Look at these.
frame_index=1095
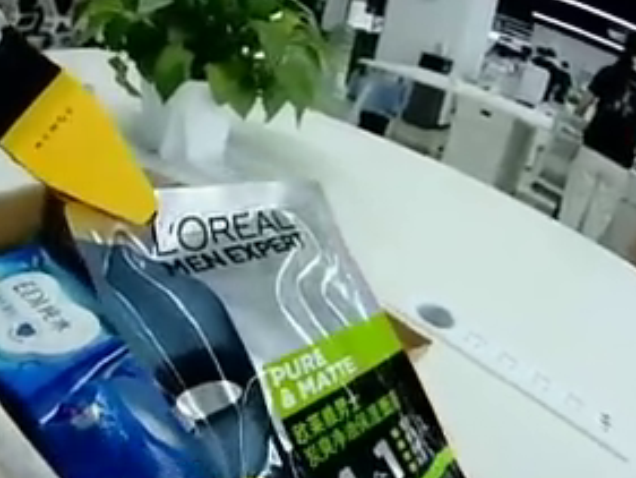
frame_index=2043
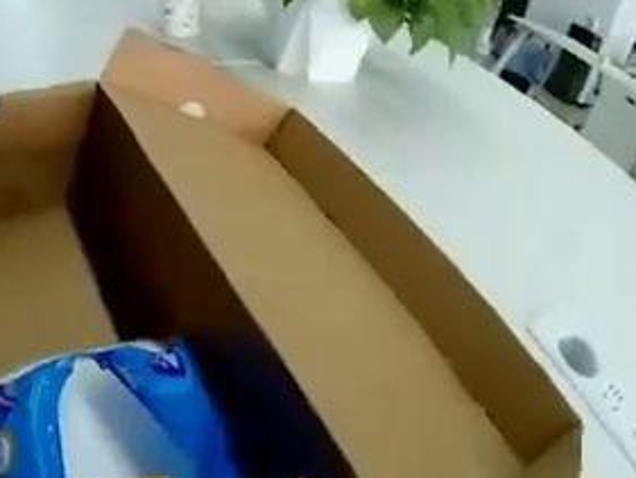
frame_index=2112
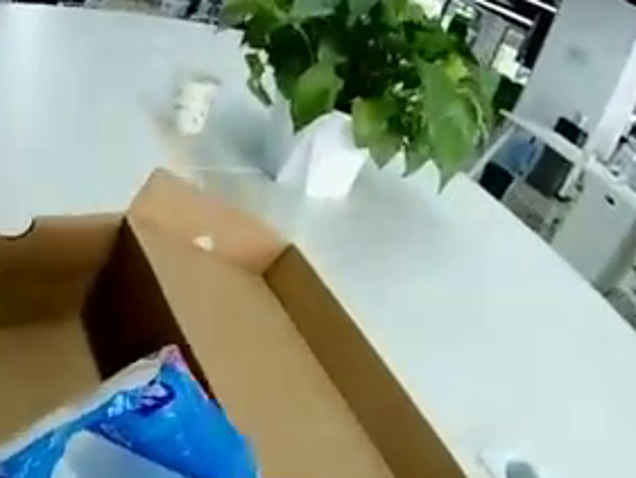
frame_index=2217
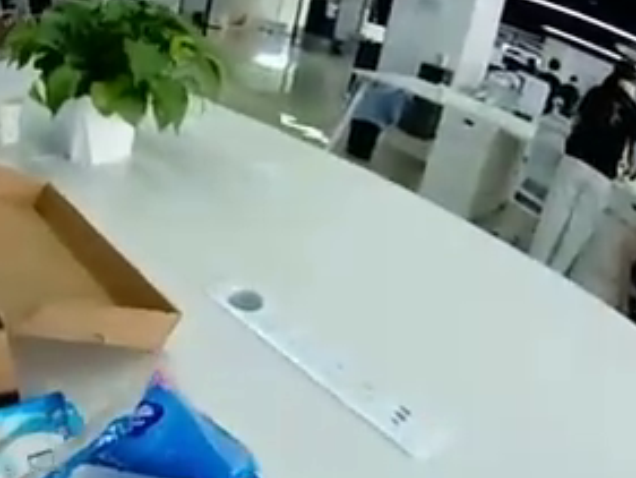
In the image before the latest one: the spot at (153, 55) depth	1.01 meters.
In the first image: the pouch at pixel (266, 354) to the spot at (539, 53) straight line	6.81 meters.
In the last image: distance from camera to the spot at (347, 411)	0.42 meters.
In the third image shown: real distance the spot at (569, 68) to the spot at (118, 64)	5.23 meters.
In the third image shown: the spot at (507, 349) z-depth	0.52 meters.
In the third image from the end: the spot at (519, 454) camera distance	0.23 meters.
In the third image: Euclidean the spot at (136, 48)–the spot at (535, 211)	3.53 meters.
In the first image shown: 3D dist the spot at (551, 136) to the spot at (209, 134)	2.70 meters.
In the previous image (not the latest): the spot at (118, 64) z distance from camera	0.86 meters.
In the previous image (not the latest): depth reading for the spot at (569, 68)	4.65 meters.
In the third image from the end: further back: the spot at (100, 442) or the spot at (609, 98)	The spot at (609, 98).
